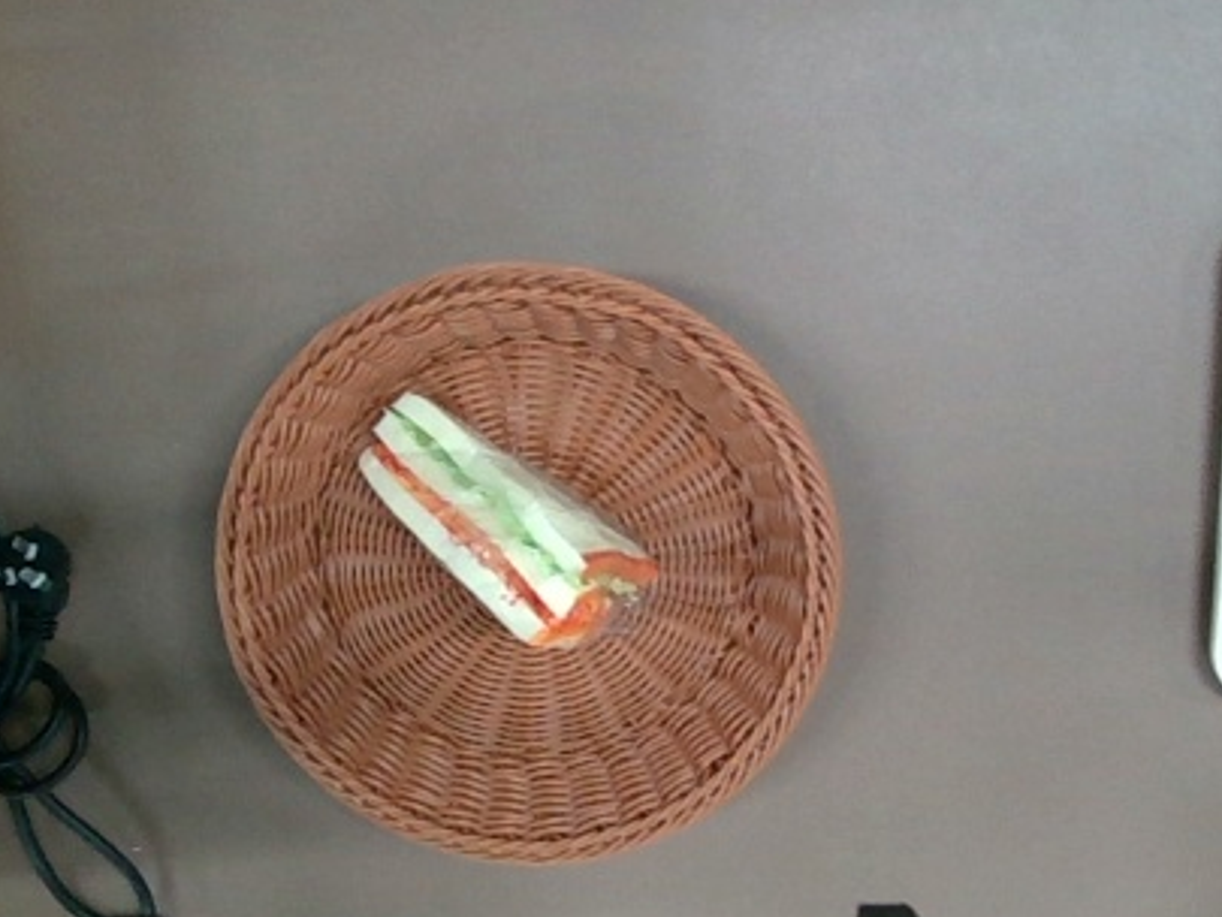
Input: narrower than 30 inches, the round wicker basket? True or false?
Output: true
Input: How far apart, point to point, are the wrapped sandwich at column 505, row 523 and the round wicker basket at column 315, row 668 (inches)?
Output: 5.9 inches
